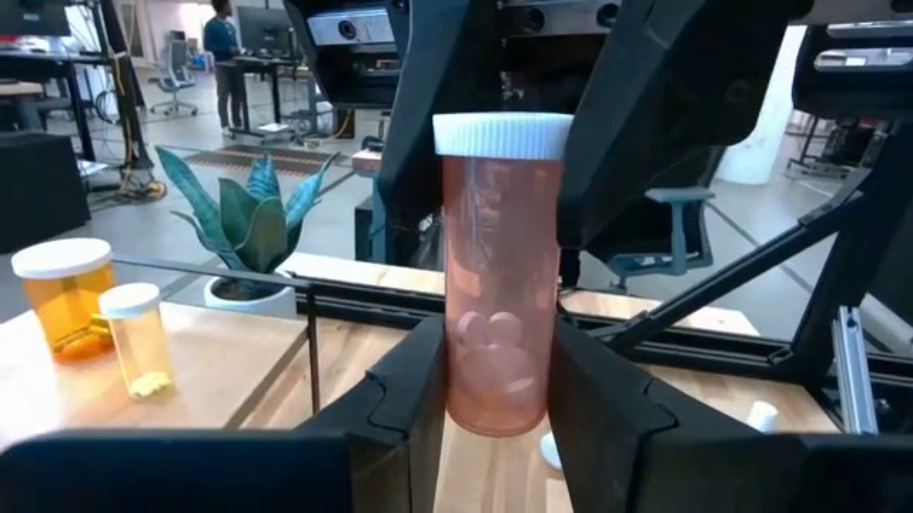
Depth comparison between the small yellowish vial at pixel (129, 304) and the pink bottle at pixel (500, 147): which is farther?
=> the small yellowish vial
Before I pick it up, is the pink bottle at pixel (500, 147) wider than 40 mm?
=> nope
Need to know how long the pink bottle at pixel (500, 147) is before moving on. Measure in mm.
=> 62 mm
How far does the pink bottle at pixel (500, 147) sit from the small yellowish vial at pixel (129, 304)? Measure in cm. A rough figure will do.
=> 25 cm
